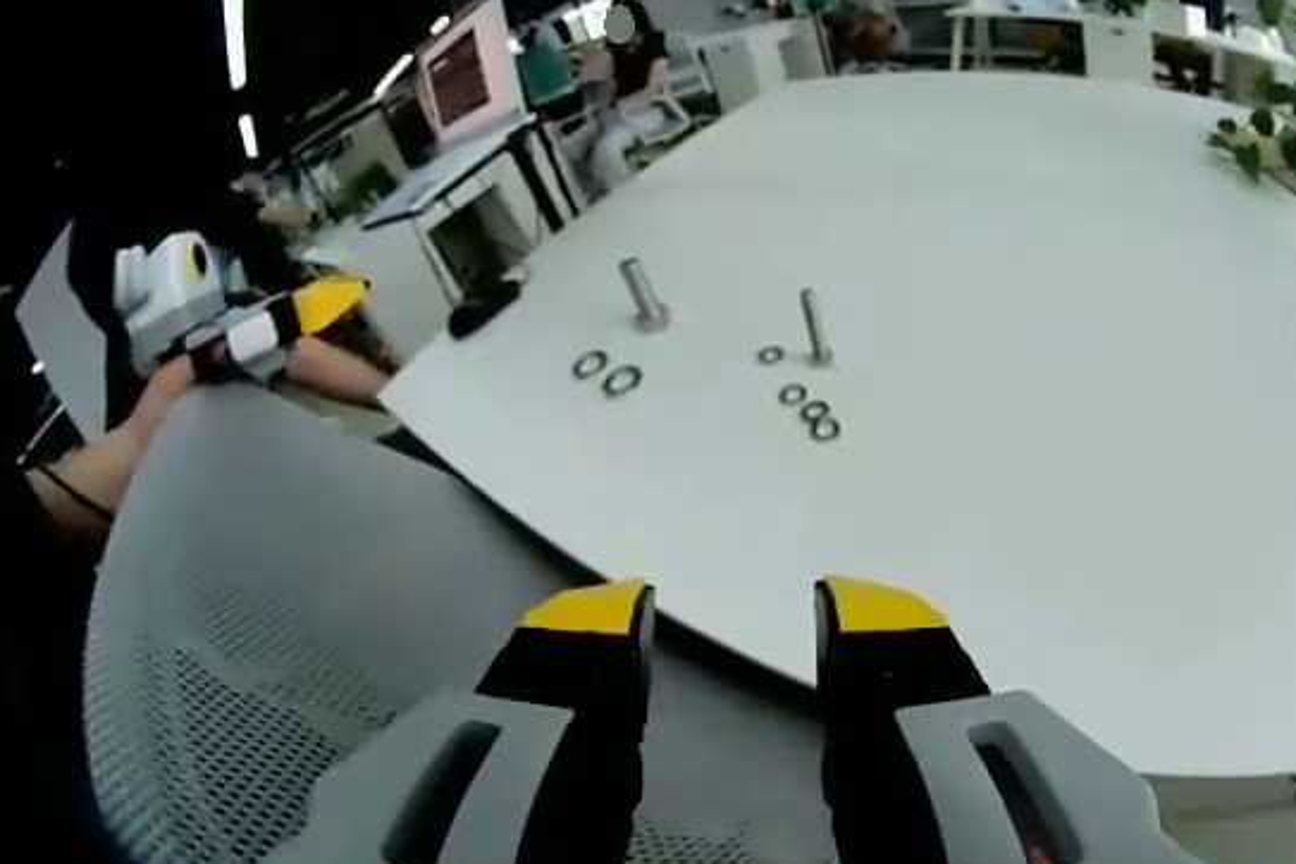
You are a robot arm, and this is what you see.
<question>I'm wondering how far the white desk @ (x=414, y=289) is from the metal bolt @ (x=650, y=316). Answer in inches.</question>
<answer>It comes to 86.8 inches.</answer>
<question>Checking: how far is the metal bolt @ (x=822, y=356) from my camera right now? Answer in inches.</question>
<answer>Somewhere near 13.8 inches.</answer>
